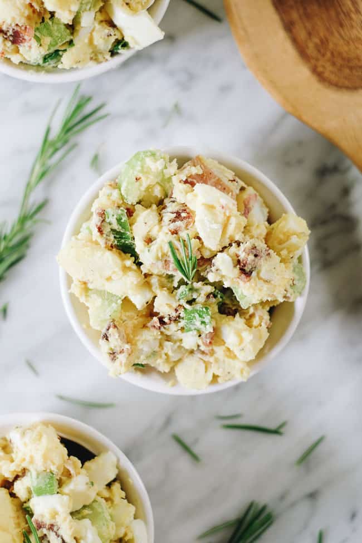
Prompt: How far away does the small white bowl seen at x=278, y=317 sit from the point where this was shot?
Response: 408 mm

Prompt: Which is nearer to the camera, would you say: the green celery chunk seen at x=143, y=176 or the point at x=44, y=270?
Response: the green celery chunk seen at x=143, y=176

Prompt: what is distance of the scattered rosemary needle seen at x=257, y=428 to the camera
Response: 447 mm

Prompt: Tell me the distance from the viewpoint to the point at x=28, y=175.
Response: 446 mm

Prompt: Find out if the point at x=148, y=461 is farther than 200 mm from the camera
True or false?
Response: true

Prompt: Please report the distance between the lens and the point at x=50, y=392.
Response: 446 mm

